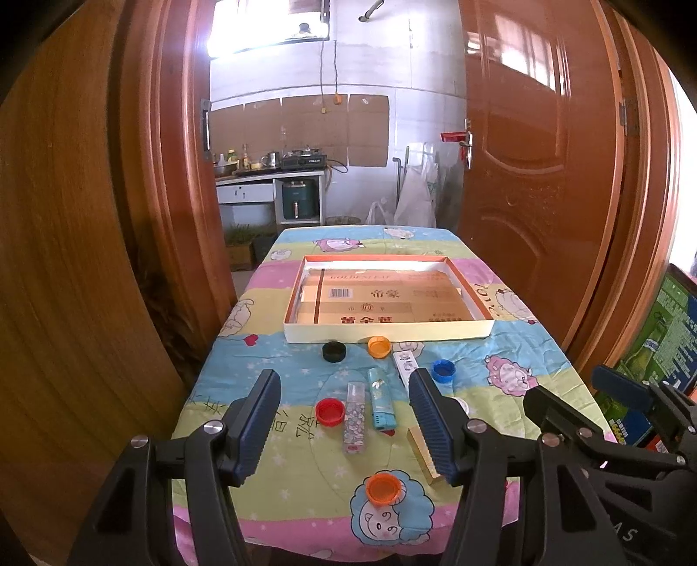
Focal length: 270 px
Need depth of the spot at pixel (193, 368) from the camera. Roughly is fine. 0.32 m
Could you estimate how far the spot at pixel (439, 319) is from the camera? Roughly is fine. 0.40 m
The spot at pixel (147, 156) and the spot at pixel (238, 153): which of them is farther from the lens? The spot at pixel (238, 153)
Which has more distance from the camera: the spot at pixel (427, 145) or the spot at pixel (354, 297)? The spot at pixel (427, 145)
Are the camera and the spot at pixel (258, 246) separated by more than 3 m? No
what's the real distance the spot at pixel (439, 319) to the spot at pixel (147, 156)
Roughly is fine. 0.46 m
